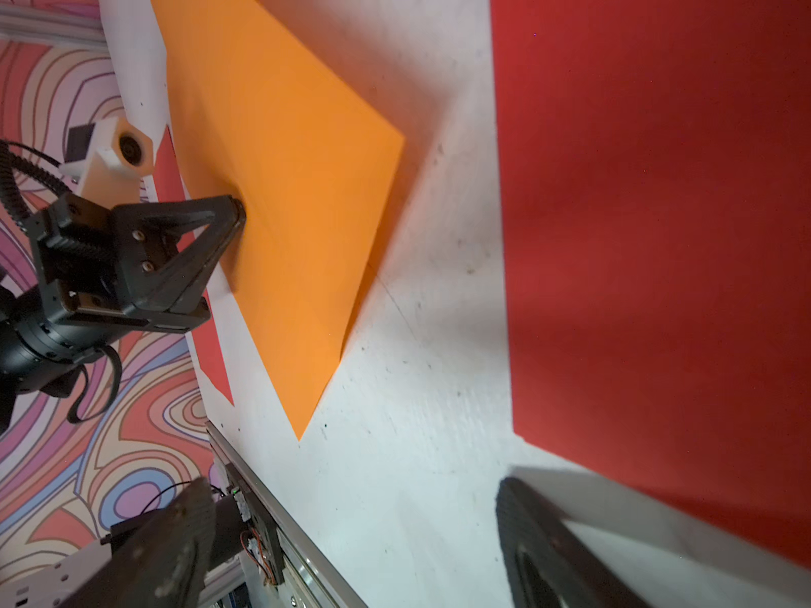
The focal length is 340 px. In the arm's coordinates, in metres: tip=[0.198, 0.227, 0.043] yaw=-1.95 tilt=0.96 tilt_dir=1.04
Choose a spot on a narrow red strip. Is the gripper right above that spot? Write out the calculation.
Narrow red strip: pixel (681, 236)
Going straight down, the gripper lands at: (447, 444)
Offset right in the picture ≈ 0.044 m
Offset up in the picture ≈ 0.071 m
Picture right, in the arm's axes = (cos(yaw), sin(yaw)) = (cos(-1.95), sin(-1.95)) = (-0.370, -0.929)
Picture up, in the arm's axes = (-sin(yaw), cos(yaw)) = (0.929, -0.370)
Move = offset right * picture right + offset up * picture up = 0.044 * (-0.370, -0.929) + 0.071 * (0.929, -0.370) = (0.050, -0.067) m
Target = tip + move = (0.198, 0.227) + (0.050, -0.067) = (0.248, 0.160) m
Distance to move = sqrt(0.050^2 + (-0.067)^2) = 0.084 m
Lined up (within 0.02 m)? 0.084 >= 0.02, so no
